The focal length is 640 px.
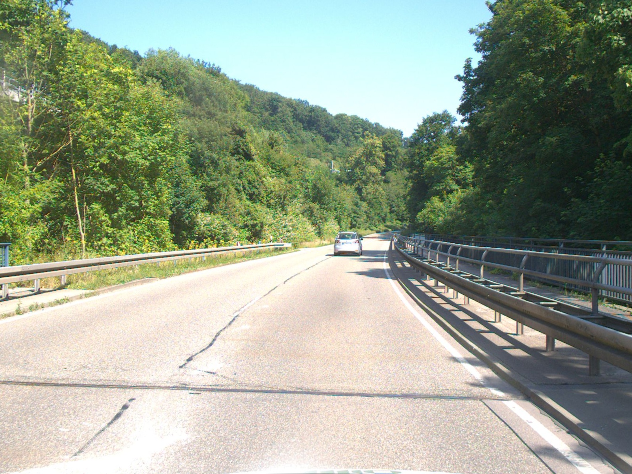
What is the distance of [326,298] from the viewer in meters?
15.0

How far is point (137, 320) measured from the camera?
419 inches

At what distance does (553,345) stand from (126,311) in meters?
7.58

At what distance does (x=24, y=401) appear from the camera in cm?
554

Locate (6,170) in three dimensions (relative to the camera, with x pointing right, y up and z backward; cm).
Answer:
(-815, 168, -1678)

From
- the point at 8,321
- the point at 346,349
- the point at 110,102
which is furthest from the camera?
the point at 110,102

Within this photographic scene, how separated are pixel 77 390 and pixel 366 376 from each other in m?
2.98

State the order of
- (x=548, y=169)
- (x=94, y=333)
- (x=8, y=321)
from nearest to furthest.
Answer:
1. (x=94, y=333)
2. (x=8, y=321)
3. (x=548, y=169)

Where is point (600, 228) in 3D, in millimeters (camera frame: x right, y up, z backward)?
(11666, 344, -26137)

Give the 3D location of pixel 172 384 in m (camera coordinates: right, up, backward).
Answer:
(-1.44, -1.40, -6.38)

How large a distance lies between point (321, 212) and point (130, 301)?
65.6 m

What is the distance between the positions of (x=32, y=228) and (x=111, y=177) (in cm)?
1109

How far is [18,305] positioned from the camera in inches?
455

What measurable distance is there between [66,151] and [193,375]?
1940 centimetres

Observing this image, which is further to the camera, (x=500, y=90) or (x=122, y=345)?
(x=500, y=90)

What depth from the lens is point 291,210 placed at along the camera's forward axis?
7241 cm

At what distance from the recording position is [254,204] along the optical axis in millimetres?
55820

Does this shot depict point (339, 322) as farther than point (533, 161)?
No

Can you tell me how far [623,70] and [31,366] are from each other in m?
14.3

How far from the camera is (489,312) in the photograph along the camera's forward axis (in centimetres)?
1153

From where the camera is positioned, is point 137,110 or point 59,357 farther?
point 137,110

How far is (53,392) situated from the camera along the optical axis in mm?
5953

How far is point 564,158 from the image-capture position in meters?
29.6
